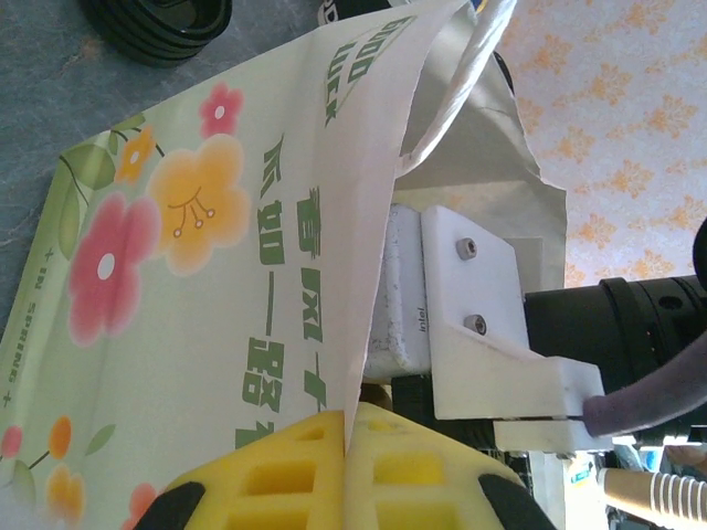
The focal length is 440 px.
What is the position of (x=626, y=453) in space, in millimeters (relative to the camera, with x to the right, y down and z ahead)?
(545, 367, 842)

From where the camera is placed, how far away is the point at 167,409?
15.7cm

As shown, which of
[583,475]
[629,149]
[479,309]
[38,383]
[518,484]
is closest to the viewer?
[518,484]

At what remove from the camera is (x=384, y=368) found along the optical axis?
9.6 centimetres

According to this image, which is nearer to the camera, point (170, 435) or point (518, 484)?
point (518, 484)

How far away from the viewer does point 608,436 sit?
0.08 m

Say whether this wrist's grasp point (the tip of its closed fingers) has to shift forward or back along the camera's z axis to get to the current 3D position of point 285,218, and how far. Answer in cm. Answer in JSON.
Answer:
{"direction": "forward", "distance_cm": 3.4}

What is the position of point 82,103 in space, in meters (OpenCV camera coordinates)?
(-0.182, -0.112, 0.295)

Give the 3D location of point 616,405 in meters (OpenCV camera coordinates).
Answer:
(0.049, 0.025, 0.078)

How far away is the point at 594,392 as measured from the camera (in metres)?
0.08

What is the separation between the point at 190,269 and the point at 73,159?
142mm

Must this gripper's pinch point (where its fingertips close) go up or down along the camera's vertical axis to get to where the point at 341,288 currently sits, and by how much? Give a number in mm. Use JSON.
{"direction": "up", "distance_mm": 30}

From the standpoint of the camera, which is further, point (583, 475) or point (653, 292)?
point (583, 475)

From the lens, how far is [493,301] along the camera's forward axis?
0.11 metres

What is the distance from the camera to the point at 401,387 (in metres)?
0.09

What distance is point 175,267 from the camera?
0.17 m

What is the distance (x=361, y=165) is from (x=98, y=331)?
0.549 feet

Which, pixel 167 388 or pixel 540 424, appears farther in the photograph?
pixel 167 388

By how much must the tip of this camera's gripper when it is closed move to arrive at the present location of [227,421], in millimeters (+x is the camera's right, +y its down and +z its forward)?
(-39, 14, 42)

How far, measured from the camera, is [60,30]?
29.1 cm

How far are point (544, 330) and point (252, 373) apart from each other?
0.10m

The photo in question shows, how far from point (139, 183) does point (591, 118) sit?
2.202 feet

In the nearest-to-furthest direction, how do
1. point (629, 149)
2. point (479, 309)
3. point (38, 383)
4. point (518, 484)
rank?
point (518, 484) < point (479, 309) < point (38, 383) < point (629, 149)

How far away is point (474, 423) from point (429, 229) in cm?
4.4

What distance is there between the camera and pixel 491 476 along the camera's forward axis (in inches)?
2.43

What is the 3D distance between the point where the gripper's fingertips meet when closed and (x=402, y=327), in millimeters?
24

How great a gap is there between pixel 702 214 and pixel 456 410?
70.6cm
